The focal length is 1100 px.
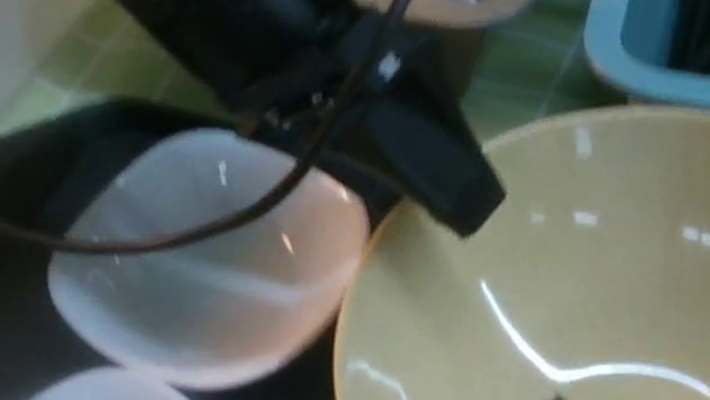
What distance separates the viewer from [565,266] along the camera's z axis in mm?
439

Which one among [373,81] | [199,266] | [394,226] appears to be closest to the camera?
[373,81]

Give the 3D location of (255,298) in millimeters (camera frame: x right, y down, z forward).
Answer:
(-44, 44, 482)

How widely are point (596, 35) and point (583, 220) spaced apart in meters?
0.077

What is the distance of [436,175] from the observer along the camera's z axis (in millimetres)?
353

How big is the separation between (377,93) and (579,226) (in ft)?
0.436

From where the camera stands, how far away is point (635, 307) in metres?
0.438

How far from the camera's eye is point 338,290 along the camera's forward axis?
0.454 metres

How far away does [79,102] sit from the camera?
57.8 centimetres

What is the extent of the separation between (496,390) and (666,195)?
0.328 ft

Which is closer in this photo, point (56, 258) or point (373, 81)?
point (373, 81)

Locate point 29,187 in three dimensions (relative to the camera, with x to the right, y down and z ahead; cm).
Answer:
(-15.6, -0.6, 52.4)

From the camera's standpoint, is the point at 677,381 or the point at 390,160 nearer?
the point at 390,160

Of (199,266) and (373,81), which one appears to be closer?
(373,81)

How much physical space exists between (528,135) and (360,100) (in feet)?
0.366

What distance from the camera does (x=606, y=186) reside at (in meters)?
0.432

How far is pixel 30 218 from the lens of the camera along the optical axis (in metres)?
0.526

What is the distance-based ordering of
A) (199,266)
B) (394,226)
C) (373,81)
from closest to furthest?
(373,81) < (394,226) < (199,266)

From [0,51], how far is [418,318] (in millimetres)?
268

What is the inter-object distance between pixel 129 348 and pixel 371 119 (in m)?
0.177

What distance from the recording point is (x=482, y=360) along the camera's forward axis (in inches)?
16.98

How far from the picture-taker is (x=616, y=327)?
0.441 m

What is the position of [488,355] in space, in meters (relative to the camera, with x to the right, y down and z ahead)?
(0.053, 0.061, 0.433)
